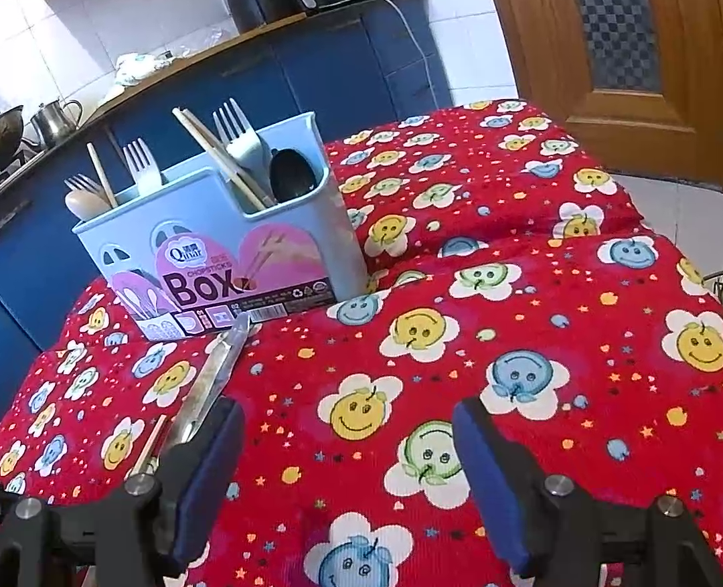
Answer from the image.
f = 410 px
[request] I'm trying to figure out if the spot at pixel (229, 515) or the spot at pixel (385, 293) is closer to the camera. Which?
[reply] The spot at pixel (229, 515)
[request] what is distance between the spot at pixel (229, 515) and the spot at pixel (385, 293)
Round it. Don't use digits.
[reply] Fifteen centimetres
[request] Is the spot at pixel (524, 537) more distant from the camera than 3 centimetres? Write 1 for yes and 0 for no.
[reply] 1
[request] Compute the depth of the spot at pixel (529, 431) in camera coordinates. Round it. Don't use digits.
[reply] Fourteen centimetres
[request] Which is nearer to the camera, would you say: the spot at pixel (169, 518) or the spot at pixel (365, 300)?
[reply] The spot at pixel (169, 518)
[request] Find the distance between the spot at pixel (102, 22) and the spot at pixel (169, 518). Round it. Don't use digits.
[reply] One hundred forty-eight centimetres
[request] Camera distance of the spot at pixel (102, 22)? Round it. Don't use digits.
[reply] Ninety-one centimetres
